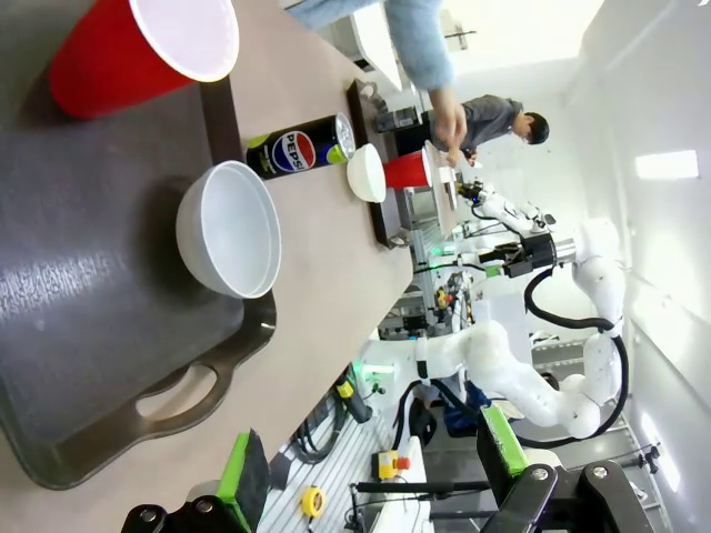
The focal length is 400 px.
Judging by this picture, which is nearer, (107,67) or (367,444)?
(107,67)

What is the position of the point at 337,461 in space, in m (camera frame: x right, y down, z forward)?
(-0.023, 0.447, 0.898)

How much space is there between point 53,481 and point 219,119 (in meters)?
0.346

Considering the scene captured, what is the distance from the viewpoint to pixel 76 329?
0.721ft

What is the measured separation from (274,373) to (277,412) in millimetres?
44

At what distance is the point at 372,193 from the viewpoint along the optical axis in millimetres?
768

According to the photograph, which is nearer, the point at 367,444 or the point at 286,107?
the point at 286,107

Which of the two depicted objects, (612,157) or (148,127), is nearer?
(148,127)

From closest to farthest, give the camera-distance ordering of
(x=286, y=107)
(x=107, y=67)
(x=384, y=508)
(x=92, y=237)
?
(x=107, y=67), (x=92, y=237), (x=286, y=107), (x=384, y=508)

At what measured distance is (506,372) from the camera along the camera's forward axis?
924 millimetres

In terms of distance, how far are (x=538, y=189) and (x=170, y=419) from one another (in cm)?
499.0

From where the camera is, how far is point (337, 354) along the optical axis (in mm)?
603

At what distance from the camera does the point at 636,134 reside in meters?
2.985

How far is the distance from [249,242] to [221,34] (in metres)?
0.197

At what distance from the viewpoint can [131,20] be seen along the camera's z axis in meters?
0.148

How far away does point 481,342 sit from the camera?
98.1 cm

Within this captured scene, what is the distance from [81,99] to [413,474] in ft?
4.299

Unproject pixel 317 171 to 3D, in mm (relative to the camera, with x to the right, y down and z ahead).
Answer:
(-47, -167, 633)

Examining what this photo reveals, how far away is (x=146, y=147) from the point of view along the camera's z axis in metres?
0.293

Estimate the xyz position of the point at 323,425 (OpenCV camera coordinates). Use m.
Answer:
(-0.050, 0.330, 0.842)

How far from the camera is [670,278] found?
2.765 metres

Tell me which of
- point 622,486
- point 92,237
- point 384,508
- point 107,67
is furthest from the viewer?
point 384,508

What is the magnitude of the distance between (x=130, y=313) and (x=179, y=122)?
0.596 ft
